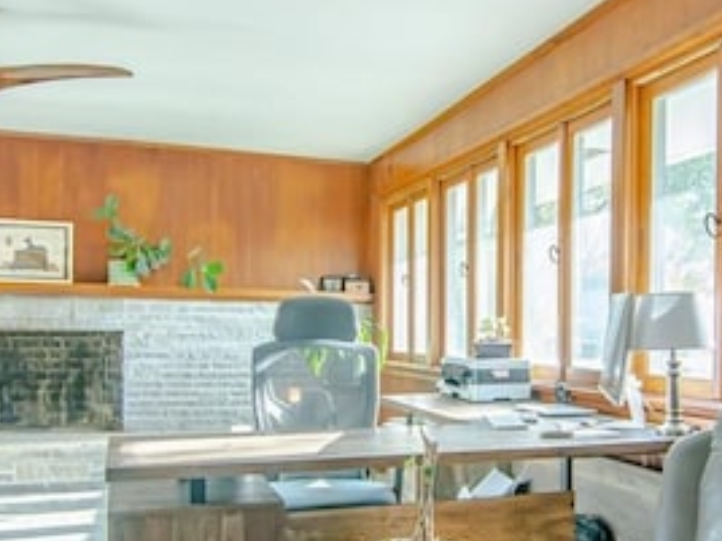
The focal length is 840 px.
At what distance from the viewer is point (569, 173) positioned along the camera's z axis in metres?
3.88

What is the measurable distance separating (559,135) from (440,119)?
5.10 feet

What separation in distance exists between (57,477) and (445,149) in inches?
134

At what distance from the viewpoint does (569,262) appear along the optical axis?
3.83 meters

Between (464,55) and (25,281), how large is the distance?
3875 millimetres

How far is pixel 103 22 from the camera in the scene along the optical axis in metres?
4.08

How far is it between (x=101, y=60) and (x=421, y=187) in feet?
7.23

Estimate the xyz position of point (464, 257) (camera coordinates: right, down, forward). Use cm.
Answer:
(65, -7, 514)

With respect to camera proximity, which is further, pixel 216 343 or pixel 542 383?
pixel 216 343

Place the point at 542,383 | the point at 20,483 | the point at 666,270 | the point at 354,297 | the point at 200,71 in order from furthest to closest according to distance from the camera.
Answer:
the point at 354,297
the point at 20,483
the point at 200,71
the point at 542,383
the point at 666,270

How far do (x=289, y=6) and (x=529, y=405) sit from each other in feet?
6.58

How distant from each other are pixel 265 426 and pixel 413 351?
2921 mm

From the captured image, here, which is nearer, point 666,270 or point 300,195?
point 666,270

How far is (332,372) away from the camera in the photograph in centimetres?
334

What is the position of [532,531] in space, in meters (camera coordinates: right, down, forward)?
(0.52, 0.80, 2.43)

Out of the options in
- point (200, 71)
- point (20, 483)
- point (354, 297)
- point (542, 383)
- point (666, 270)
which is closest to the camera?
point (666, 270)

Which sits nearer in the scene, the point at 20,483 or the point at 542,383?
the point at 542,383

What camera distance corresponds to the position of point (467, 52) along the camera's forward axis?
14.0 feet

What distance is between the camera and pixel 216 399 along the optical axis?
6600mm

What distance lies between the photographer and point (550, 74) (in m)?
3.98

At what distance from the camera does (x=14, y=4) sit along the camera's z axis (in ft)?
12.6

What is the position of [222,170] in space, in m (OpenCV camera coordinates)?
(-1.08, -0.78, 7.00)

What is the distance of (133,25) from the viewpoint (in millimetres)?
4108
